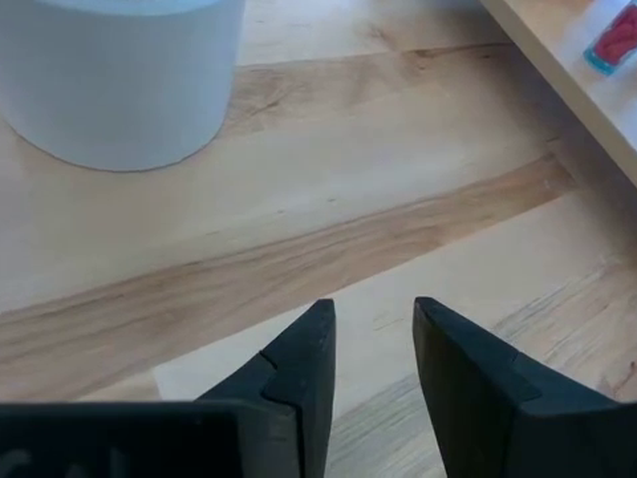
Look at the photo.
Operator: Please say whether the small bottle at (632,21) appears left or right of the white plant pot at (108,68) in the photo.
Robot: Right.
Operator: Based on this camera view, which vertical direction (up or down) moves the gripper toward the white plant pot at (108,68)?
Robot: Up.
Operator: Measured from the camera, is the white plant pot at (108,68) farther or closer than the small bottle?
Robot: Closer.
